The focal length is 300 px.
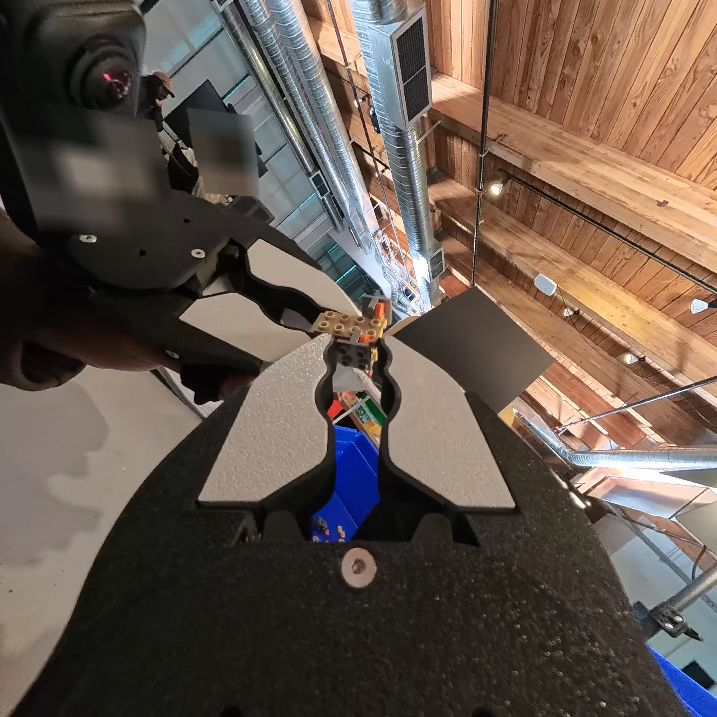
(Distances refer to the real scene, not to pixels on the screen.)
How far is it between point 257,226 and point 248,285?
39mm

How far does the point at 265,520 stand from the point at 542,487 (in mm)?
61

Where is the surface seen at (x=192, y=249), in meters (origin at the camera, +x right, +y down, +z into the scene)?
(-0.080, -0.053, 0.146)

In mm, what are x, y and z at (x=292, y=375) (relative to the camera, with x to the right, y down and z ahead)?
(-22, 6, 101)

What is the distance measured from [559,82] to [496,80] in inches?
24.44

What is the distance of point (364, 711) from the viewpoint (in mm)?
37

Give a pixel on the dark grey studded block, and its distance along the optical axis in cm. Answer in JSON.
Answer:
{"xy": [351, 355], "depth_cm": 13.6}

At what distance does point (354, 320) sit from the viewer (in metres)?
0.151

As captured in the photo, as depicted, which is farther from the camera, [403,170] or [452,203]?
[452,203]

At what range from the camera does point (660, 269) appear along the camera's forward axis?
8.744 feet

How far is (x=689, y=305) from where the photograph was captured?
2666 mm

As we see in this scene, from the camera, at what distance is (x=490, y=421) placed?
8.5cm

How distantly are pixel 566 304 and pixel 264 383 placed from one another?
484.4cm

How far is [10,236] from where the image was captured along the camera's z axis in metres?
0.147

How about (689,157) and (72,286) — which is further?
(689,157)

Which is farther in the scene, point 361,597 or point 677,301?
point 677,301

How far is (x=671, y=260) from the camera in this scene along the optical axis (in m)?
2.522

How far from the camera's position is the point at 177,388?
1.170 ft
